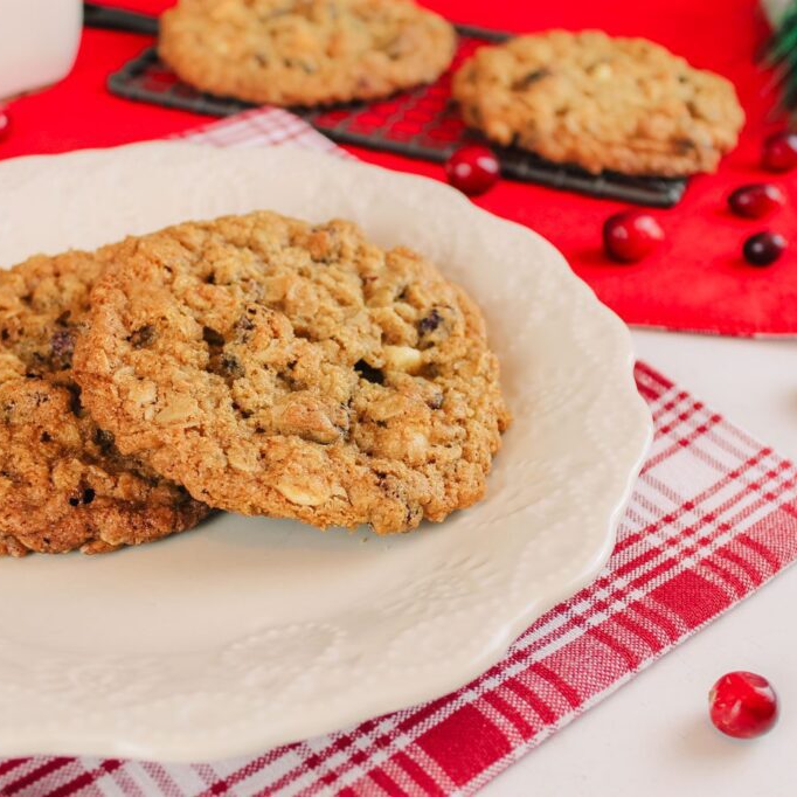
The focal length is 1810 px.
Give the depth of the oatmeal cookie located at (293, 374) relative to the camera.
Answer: ~387 mm
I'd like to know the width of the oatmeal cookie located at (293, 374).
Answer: ~90 mm
